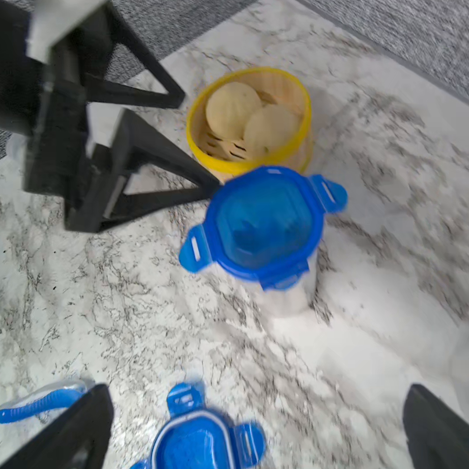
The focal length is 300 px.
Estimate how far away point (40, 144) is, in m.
0.135
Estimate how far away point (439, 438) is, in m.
0.078
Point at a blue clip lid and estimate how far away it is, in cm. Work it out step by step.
Position in the image: (259, 232)
Opposite edges: (234, 275), (294, 171)
Span in pixels = sqrt((294 - 234)^2 + (275 - 171)^2) = 120 px
Real span: about 8.1 cm
Distance = focal length * real span / span in pixels = 300 * 8.1 / 120 = 20.2 cm
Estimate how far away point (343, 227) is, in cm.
36.0
